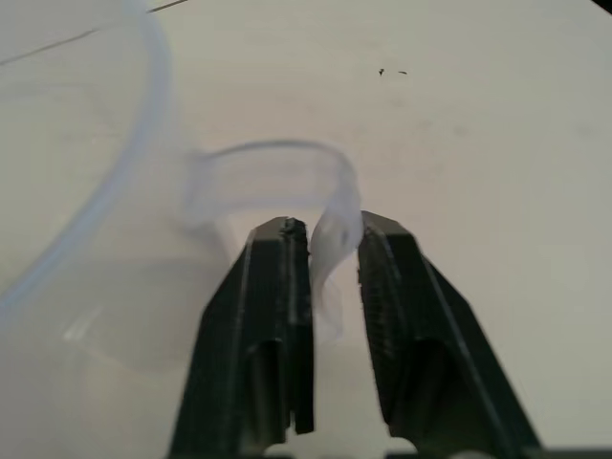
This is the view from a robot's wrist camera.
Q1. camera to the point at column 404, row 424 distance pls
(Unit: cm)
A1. 6.5 cm

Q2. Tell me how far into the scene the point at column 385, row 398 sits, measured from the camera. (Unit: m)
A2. 0.066 m

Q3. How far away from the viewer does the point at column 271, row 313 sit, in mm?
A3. 59 mm

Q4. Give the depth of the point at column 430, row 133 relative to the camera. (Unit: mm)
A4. 206 mm

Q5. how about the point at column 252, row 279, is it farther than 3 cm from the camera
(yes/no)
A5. Yes

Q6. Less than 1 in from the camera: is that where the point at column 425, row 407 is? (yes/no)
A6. No

